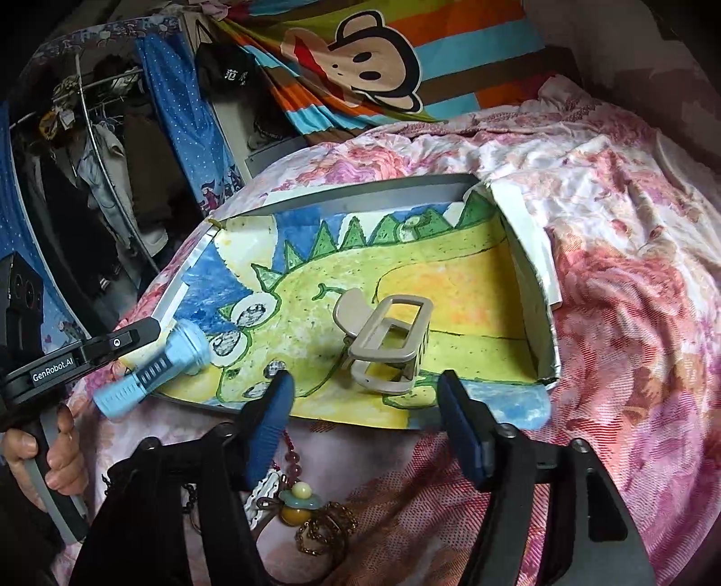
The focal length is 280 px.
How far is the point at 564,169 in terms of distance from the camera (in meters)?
0.34

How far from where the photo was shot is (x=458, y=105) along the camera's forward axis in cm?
108.1

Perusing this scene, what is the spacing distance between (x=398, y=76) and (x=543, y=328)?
1.48 meters

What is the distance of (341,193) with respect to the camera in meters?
0.30

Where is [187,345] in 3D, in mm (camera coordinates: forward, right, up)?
(172, -128, -30)

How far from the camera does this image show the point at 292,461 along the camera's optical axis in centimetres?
15.0

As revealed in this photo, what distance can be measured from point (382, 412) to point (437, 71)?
5.079 feet

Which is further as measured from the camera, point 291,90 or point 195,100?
point 291,90

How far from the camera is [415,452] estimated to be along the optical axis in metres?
0.14

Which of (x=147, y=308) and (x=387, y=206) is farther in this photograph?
(x=147, y=308)

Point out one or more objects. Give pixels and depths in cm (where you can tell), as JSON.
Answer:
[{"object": "amber bead", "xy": [296, 516], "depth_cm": 12.1}, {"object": "pink floral quilt", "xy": [631, 315]}, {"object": "shallow grey-walled tray", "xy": [361, 189], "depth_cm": 29.7}]

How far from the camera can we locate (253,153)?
1.22 m

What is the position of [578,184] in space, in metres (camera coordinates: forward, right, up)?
(0.291, 0.325, 0.180)

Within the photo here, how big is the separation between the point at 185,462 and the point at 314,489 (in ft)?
0.35

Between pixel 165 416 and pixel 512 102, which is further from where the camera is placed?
pixel 512 102

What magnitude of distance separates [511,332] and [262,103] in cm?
157.3

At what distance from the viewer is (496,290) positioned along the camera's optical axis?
18.6 centimetres

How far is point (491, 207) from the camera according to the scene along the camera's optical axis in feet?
0.71
